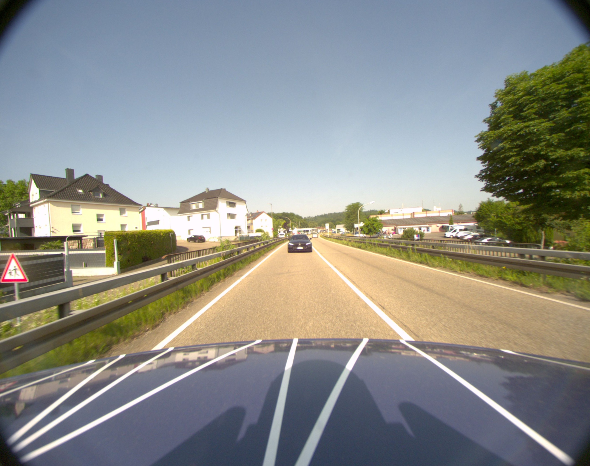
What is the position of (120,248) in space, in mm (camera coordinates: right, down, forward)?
(-14740, 1106, 17442)

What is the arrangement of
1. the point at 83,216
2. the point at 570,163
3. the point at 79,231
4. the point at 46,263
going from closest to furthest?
the point at 570,163 → the point at 46,263 → the point at 83,216 → the point at 79,231

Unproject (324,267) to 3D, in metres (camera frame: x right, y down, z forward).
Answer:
(1.44, 1.67, 10.70)

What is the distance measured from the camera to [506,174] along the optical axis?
38.7ft

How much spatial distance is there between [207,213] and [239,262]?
4166cm

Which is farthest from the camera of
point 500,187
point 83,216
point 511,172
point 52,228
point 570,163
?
point 83,216

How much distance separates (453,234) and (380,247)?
46.1 metres

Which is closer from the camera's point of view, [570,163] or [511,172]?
[570,163]

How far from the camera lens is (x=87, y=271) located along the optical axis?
55.6 feet

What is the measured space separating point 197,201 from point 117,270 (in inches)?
1323

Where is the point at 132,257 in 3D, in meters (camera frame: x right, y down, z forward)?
(-14.73, 2.01, 18.65)

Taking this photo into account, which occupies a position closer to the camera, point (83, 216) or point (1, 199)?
point (83, 216)

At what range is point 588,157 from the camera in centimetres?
934

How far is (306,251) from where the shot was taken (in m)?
19.0

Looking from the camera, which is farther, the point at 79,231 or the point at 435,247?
the point at 79,231

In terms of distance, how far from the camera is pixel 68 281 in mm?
13341

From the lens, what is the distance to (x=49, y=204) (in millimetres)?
27960

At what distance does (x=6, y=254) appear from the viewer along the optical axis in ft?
57.7

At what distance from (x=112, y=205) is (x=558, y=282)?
151 feet

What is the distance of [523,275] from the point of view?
5354mm

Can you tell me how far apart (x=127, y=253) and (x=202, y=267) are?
51.2 ft

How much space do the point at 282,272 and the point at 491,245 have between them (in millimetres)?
38116

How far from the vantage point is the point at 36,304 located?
10927 mm
